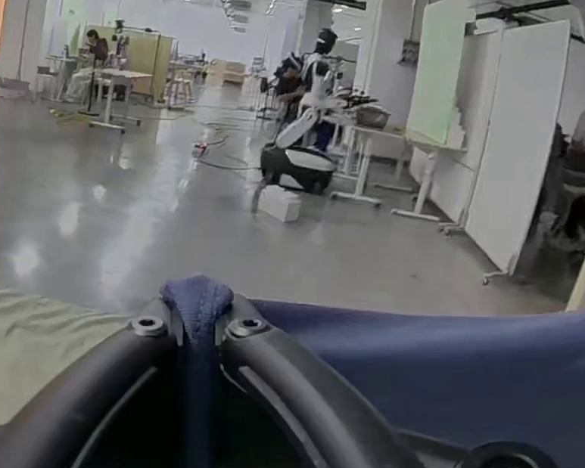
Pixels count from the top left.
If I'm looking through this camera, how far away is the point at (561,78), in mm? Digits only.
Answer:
2370
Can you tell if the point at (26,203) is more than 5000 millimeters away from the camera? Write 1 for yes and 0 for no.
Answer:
0
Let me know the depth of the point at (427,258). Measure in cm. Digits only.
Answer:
313.7
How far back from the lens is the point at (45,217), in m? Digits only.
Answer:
2.365
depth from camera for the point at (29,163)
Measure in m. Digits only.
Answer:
3.165
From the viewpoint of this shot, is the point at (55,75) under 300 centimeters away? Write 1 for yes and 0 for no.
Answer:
0
